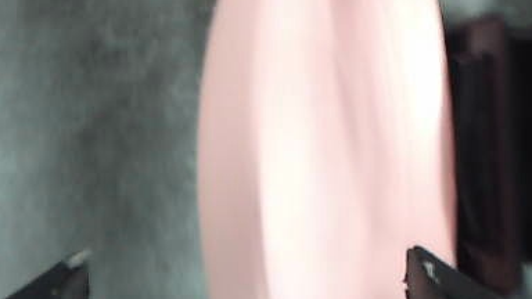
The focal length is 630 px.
Q1. Is the gripper going to be short of the pink plate at (329, 146) even after moving 3 inches in the direction it points?
1) Yes
2) No
A1. 1) Yes

Q2. Is the arm lined up on the pink plate at (329, 146), give or take 0.7 inches?
1) Yes
2) No
A2. 2) No

